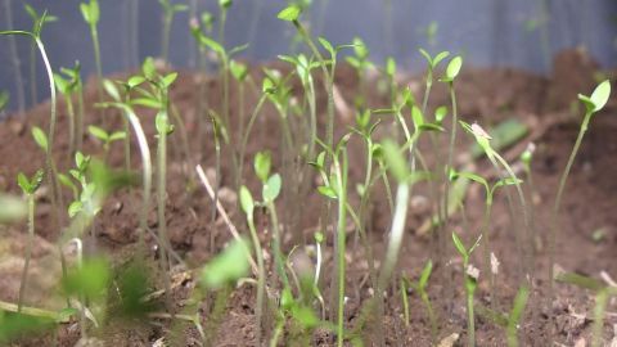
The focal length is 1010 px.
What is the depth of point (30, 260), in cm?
25.7
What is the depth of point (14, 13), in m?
0.293
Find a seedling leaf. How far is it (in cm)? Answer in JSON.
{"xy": [395, 161], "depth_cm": 17.5}
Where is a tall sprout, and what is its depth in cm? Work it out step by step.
Location: (589, 113)
Endpoints: (550, 319), (602, 82)
Size in pixels = sqrt((602 - 550)^2 + (319 - 82)^2) = 243 px
True size ≈ 5.4 cm
Distance = focal length * true size / size in pixels = 1010 * 5.4 / 243 = 22.4 cm
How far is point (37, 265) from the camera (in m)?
0.255
